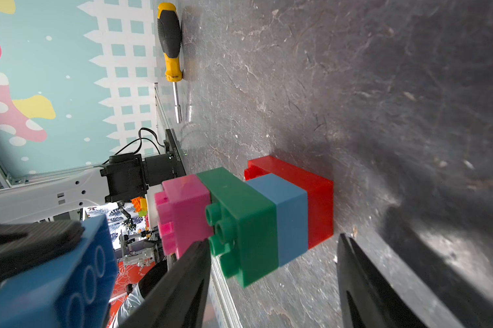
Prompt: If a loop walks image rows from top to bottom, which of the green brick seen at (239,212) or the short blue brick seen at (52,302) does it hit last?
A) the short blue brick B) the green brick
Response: A

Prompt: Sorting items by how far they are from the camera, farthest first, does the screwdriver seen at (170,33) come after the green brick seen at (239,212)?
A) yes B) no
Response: B

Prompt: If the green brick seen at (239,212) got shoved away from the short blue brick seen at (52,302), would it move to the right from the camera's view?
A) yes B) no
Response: A

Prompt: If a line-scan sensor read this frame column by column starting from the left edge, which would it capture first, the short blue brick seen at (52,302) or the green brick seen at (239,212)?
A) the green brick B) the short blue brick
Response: B

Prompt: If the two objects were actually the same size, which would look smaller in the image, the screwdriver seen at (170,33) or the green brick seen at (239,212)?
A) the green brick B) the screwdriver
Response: B

